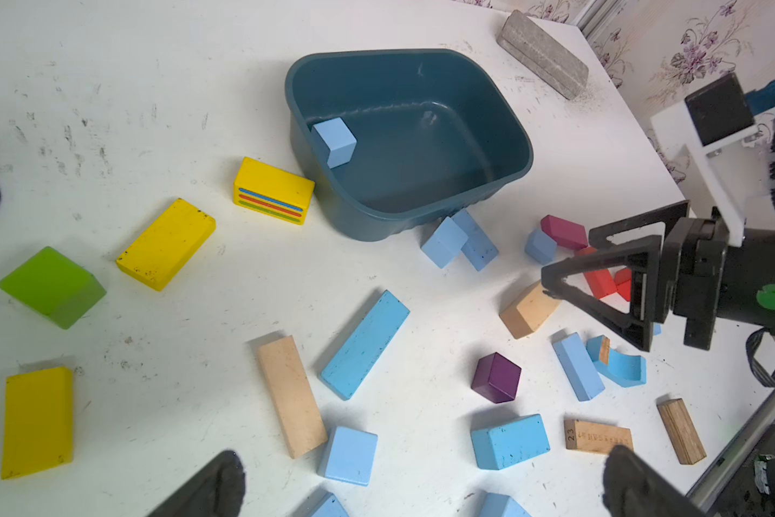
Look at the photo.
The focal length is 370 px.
Query: Moving a pointer leftward across the image, is the cube near (x=47, y=283) reached after the blue block near (x=351, y=364)?
Result: Yes
Query: If the wrist rolled 180 degrees so the camera is upside down, would the cube near (x=47, y=283) show up to the left or right of the blue block near (x=351, y=364)?
Result: Right
